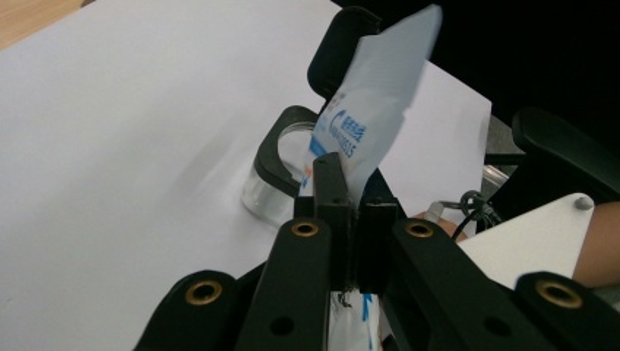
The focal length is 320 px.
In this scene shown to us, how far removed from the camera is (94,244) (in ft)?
0.777

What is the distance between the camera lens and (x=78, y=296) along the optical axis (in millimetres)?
219

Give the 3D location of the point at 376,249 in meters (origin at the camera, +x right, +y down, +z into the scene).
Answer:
(0.018, 0.020, 0.085)

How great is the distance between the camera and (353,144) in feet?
0.343

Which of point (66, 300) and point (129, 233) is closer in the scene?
point (66, 300)

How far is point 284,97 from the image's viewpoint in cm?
37.2

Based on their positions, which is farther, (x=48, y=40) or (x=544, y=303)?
(x=48, y=40)

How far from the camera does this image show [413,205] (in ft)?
1.186

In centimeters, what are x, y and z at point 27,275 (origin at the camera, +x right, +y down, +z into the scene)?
(-19.3, 6.8, 21.5)

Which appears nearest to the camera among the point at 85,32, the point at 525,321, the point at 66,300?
the point at 525,321

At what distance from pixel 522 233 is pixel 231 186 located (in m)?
0.232

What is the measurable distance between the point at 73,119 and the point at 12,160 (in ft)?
0.178

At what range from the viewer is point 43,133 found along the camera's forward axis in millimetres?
262

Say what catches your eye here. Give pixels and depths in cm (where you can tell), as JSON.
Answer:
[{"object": "black hinged lid", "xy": [344, 44], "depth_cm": 23.3}, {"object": "blue-and-white pouch", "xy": [373, 103]}, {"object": "clear jar", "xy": [271, 192]}]

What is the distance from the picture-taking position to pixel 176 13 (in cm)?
37.5

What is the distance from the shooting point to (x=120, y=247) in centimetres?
24.2

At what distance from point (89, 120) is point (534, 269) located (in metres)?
0.336

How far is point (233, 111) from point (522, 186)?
47.2cm
